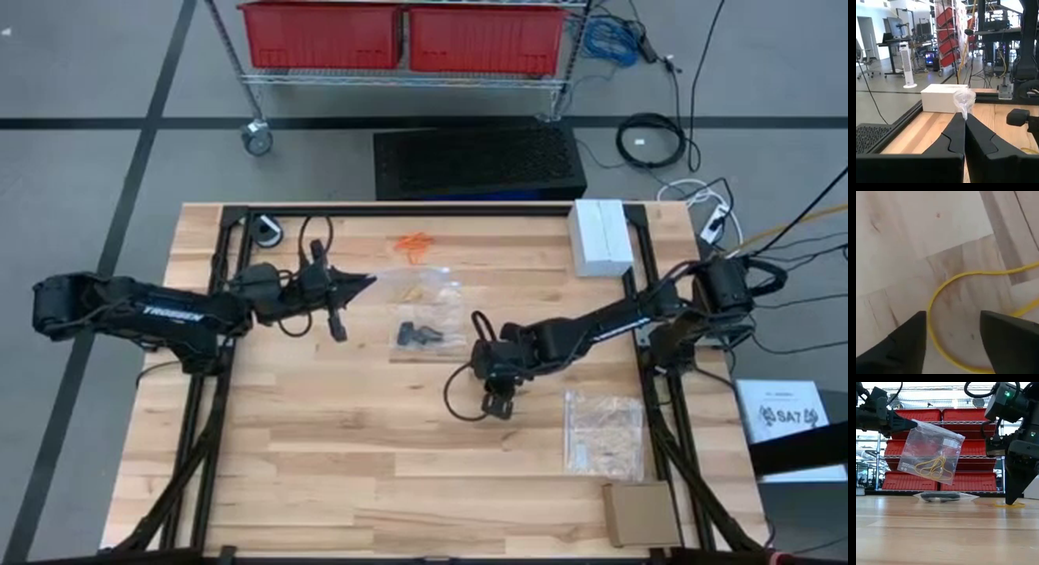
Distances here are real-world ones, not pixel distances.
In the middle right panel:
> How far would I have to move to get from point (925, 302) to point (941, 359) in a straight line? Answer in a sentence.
It's about 35 mm.
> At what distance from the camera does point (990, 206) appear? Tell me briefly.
Around 114 mm.
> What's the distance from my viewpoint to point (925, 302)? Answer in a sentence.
It's roughly 116 mm from the lens.
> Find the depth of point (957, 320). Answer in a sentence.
It's roughly 115 mm from the lens.
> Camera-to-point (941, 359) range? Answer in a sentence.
The depth is 115 mm.
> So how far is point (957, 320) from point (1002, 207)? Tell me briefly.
~68 mm
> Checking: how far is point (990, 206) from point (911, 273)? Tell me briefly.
roughly 58 mm
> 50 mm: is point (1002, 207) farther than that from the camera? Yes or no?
yes
